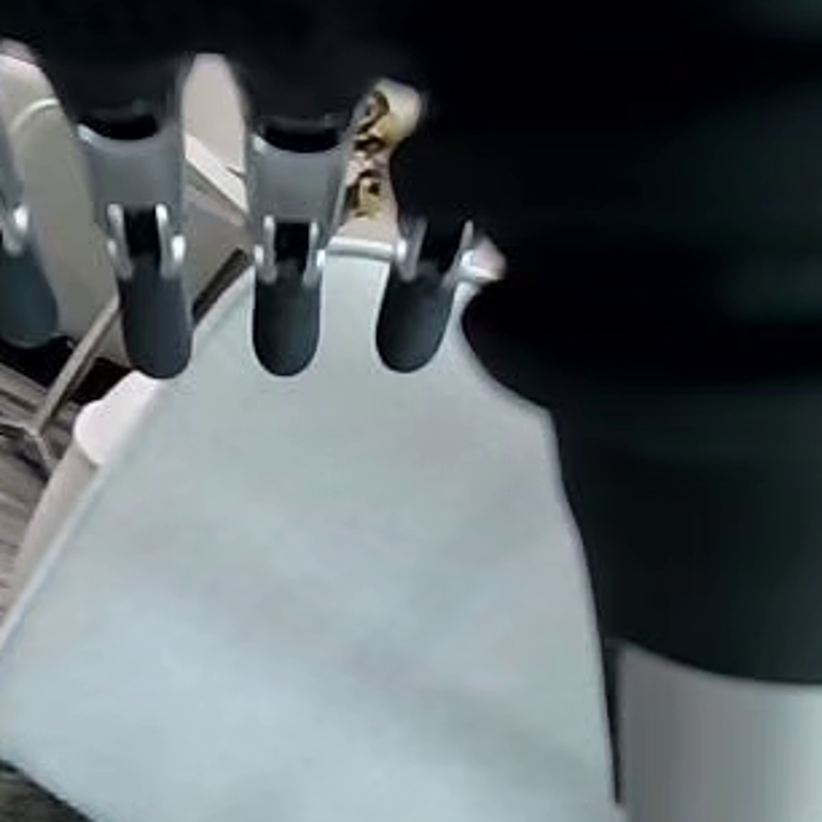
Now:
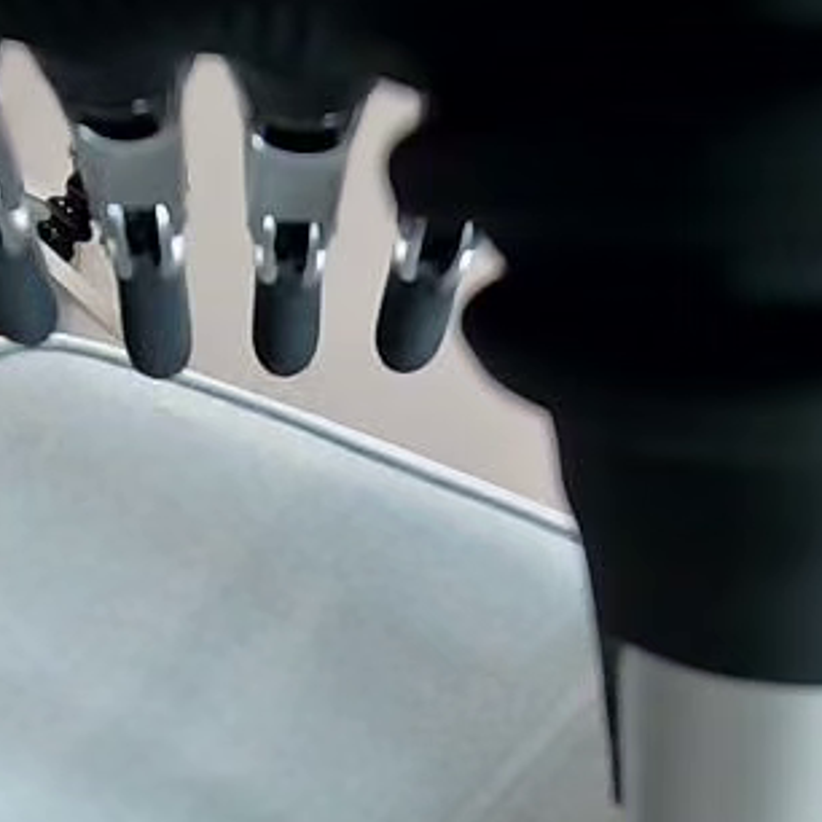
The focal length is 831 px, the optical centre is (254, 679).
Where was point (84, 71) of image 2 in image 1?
on the gripper
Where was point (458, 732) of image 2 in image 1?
hidden
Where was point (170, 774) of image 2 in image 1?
[435, 684]
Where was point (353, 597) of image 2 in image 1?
hidden
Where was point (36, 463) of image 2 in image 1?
[323, 373]
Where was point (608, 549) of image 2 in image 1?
on the gripper
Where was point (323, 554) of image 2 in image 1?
hidden
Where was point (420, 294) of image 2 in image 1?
on the gripper
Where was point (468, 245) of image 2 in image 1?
on the gripper
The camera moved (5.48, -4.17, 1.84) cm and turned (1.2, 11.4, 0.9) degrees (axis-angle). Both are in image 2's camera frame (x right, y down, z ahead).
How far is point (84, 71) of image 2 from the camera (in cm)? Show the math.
Match in image 1: it moves with the camera, so can't triangulate
Estimated depth: about 8.5 cm
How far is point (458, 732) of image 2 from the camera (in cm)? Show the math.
Match in image 1: hidden, so can't triangulate
Estimated depth: about 46.6 cm
